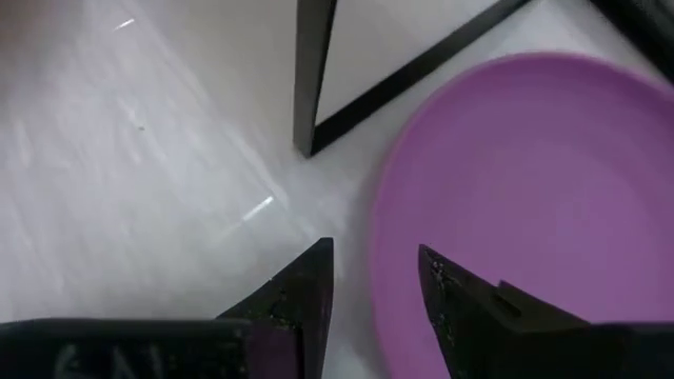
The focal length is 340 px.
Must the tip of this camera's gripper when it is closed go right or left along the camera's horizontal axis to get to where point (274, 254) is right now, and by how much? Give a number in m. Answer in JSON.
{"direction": "left", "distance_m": 0.040}

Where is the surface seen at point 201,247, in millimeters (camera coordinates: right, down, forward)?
(-61, 25, 151)

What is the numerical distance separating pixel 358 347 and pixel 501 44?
0.18 meters

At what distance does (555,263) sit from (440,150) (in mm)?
80

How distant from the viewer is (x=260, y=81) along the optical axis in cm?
17.1

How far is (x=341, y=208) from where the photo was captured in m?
0.16

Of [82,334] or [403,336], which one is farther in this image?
[403,336]

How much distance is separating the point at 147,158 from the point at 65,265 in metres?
0.06

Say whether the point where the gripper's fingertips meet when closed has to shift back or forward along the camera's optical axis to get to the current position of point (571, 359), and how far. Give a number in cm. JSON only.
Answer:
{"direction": "back", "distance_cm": 6.5}

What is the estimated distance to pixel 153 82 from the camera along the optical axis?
162 millimetres

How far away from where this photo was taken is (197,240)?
0.496 feet

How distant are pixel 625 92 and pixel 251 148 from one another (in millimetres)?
198

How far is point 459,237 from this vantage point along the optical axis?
0.16 m

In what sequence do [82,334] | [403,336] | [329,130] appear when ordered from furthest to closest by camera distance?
[329,130] → [403,336] → [82,334]

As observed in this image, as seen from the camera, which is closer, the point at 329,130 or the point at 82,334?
the point at 82,334

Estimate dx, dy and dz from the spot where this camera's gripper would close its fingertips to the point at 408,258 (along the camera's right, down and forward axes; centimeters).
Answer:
(2.2, 1.3, 4.9)

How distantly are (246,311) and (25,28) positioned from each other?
0.19 meters

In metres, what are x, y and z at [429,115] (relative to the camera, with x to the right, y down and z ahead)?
(0.044, -0.037, 0.167)

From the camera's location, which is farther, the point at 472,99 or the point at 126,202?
the point at 472,99

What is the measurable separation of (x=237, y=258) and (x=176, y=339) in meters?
0.12

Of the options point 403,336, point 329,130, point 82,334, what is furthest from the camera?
point 329,130

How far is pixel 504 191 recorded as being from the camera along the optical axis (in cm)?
17.1

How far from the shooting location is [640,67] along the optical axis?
209 millimetres

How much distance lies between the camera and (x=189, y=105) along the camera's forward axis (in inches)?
6.40

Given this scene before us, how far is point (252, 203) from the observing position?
0.519 feet

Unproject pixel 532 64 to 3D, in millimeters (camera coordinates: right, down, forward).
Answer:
(101, -66, 176)

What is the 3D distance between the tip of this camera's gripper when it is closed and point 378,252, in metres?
0.05
